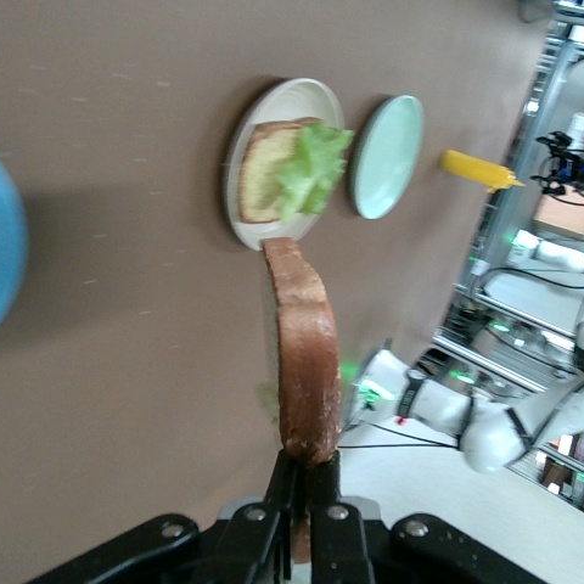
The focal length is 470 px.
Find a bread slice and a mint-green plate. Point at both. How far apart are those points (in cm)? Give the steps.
Bread slice: pixel (273, 140), depth ≈ 49.6 cm
Mint-green plate: pixel (388, 146), depth ≈ 77.2 cm
Difference across the image ≈ 17.2 cm
Depth difference = 77.2 − 49.6 = 27.6 cm
Distance = √(difference across the image² + depth difference²) = √(17.2² + 27.6²) = 32.5 cm
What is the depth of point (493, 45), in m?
1.024
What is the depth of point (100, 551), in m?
0.101
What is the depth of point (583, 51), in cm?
192.2
